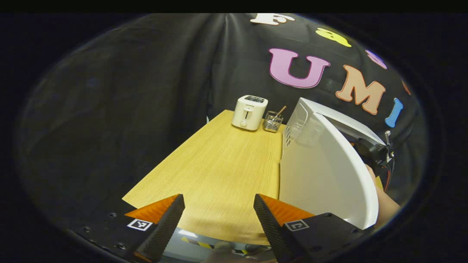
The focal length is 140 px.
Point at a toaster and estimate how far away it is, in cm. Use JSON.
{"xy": [250, 112], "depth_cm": 54.1}
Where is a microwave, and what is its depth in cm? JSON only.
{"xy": [311, 123], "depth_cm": 28.3}
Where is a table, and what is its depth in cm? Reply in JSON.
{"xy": [221, 170], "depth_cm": 37.5}
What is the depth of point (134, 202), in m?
0.237
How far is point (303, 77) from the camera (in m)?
0.522
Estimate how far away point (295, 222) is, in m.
0.070
